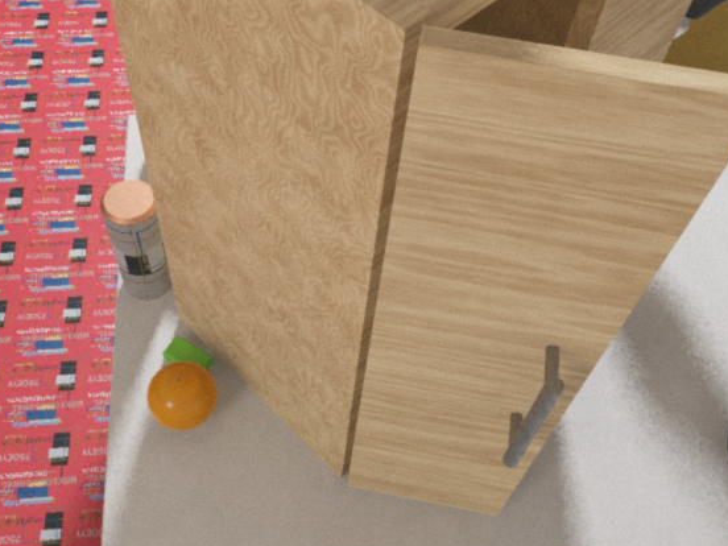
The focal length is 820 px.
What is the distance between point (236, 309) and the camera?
2.252 ft

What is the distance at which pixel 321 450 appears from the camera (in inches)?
29.32

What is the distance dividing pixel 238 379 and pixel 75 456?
105.4 cm

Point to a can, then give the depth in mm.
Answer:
(136, 239), 753 mm

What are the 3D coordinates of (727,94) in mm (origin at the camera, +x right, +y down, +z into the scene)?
(141, -69, 326)

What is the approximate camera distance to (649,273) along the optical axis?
0.423m

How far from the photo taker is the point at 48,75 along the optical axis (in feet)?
7.596

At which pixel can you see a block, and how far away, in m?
(186, 352), 0.795 m

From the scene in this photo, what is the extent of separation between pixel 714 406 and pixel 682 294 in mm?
131

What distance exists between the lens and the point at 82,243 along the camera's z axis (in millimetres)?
1999

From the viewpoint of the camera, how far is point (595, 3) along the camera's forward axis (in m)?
0.444

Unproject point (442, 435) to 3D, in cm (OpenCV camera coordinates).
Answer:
(5.9, 12.3, 62.2)

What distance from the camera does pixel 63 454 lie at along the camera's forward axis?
66.71 inches

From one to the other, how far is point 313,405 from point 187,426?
129mm

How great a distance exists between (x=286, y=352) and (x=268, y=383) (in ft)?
0.308

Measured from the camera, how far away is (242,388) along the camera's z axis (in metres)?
0.793
